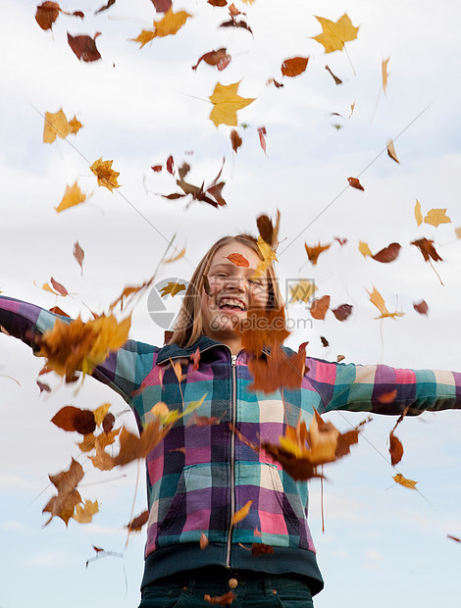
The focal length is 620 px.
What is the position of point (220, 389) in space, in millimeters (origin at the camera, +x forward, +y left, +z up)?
(2178, 36, -299)

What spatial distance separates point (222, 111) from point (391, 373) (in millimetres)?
1186

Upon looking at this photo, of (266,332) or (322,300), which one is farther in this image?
(322,300)

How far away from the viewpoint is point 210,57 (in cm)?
260

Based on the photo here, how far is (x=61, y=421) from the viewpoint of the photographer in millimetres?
2152

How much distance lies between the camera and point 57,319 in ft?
7.15

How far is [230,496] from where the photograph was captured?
198 centimetres

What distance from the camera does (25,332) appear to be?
7.06 ft

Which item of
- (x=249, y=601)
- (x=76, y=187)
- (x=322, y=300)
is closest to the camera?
(x=249, y=601)

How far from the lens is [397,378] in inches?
93.4

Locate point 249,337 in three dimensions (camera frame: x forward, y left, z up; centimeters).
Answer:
(216, -7, -12)

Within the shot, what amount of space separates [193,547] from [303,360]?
745mm

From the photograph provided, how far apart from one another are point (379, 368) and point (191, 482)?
0.86m

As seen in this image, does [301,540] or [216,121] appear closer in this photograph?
[301,540]

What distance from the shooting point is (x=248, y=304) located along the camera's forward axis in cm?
242

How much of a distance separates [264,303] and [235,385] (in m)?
0.42

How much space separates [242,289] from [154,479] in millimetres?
781

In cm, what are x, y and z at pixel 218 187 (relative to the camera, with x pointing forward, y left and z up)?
(246, 5, 46)

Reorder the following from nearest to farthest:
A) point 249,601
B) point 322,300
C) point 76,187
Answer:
point 249,601
point 76,187
point 322,300

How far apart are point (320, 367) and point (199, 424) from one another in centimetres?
56

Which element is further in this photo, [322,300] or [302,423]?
[322,300]

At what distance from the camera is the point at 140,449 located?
1.92 metres

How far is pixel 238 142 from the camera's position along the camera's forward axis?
103 inches
